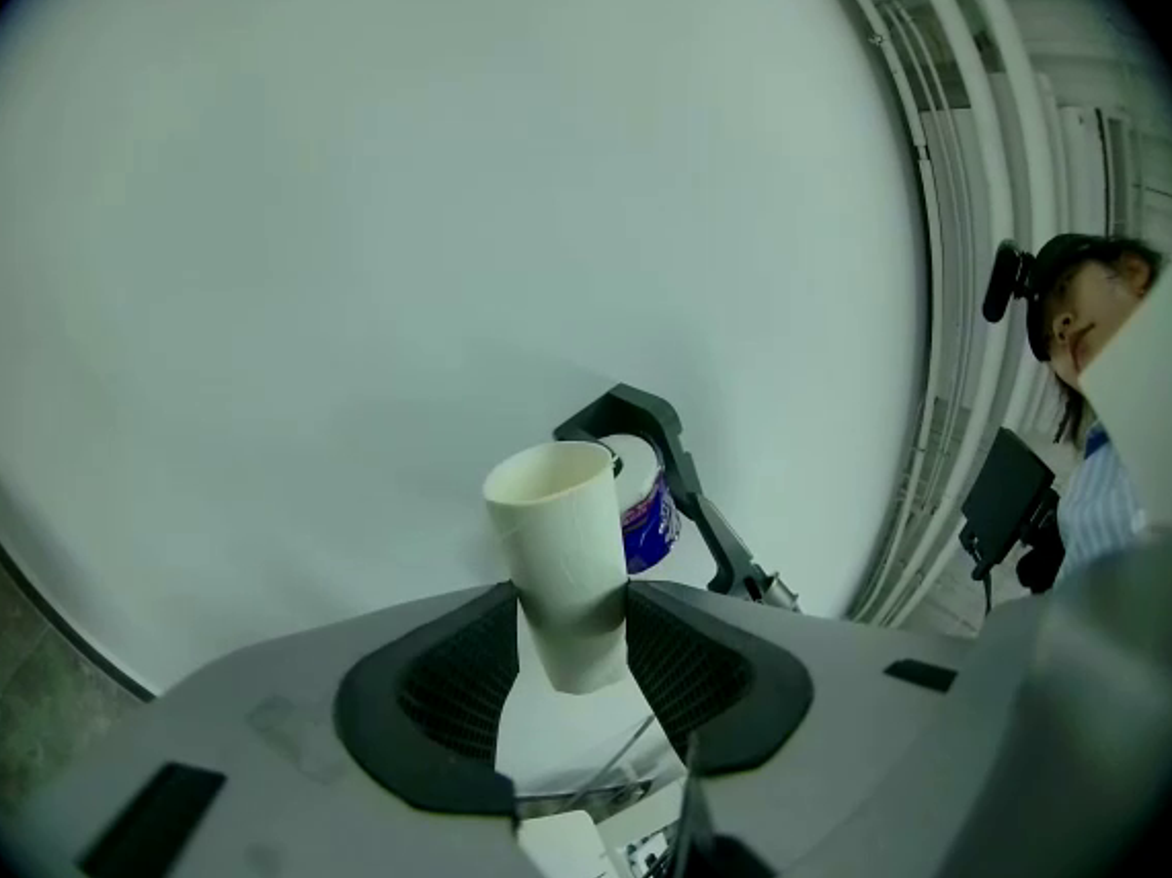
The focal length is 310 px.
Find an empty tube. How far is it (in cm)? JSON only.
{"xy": [561, 536], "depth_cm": 9.7}
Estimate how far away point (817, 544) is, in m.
0.837
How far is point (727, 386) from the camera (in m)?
0.419
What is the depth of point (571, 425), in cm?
34.2
